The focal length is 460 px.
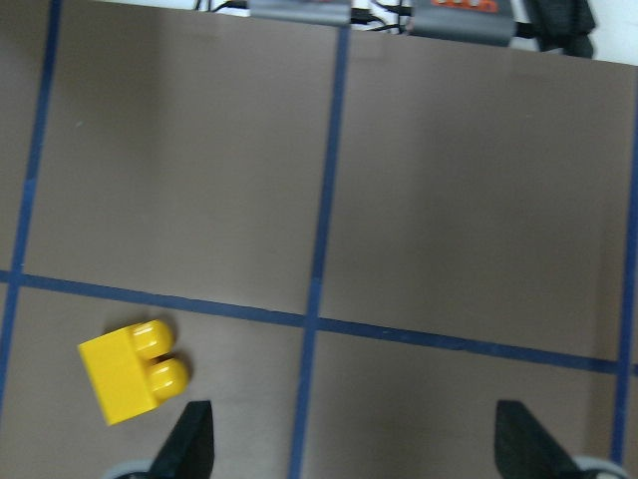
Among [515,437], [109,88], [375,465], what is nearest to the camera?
[515,437]

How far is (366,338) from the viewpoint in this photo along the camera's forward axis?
0.362 metres

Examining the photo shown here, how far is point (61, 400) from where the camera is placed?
0.365 metres

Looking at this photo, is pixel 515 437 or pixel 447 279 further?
pixel 447 279

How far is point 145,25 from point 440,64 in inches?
9.69

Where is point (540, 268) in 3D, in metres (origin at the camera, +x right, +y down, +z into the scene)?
(0.172, 0.022, 0.362)

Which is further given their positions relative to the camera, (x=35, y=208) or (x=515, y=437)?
(x=35, y=208)

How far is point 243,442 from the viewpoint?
359 millimetres

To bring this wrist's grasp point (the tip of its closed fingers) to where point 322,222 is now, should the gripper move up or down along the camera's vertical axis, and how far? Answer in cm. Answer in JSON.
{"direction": "up", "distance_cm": 7.3}

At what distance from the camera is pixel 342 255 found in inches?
14.43

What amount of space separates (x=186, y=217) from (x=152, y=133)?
0.075 metres

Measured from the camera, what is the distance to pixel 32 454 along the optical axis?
0.362 metres

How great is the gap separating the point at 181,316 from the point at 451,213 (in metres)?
0.229

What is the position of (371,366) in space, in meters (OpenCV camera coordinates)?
(0.039, 0.097, 0.360)

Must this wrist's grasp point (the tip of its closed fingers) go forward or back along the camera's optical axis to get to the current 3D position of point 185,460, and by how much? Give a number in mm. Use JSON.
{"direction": "back", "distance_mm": 43}

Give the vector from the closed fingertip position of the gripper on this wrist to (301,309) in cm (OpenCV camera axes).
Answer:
(-2.8, -0.4, 20.4)

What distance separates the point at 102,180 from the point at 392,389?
0.286m

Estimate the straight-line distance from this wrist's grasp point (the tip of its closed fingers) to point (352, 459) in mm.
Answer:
224

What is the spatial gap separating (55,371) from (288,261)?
0.205 metres

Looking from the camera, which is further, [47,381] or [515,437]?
[47,381]

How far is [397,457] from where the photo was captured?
0.355 meters

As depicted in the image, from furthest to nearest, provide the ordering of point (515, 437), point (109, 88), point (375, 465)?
point (109, 88), point (375, 465), point (515, 437)

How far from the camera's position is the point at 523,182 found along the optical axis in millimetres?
367

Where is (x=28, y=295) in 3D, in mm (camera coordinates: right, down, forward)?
(-236, 44, 371)

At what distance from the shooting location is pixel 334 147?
37.3 cm

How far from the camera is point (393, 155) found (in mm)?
371

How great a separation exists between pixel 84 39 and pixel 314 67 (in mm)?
194
